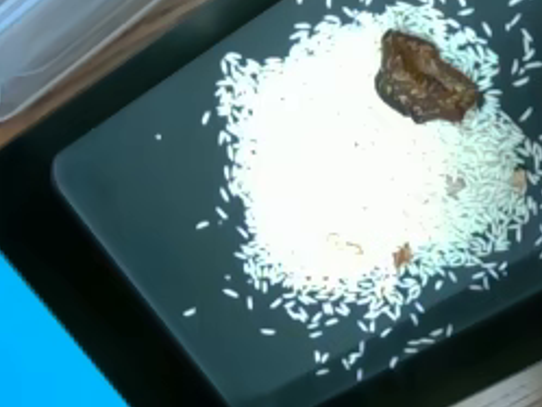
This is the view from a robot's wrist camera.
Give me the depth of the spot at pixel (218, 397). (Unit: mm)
approximately 364 mm
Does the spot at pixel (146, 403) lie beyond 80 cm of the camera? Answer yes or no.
no
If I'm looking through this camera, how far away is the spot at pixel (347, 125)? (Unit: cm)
approximately 30.1 cm
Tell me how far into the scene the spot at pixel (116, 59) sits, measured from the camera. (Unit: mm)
approximately 321 mm
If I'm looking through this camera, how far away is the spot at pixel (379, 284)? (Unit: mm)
approximately 321 mm
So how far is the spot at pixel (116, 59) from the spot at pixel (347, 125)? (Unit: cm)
approximately 10.1 cm
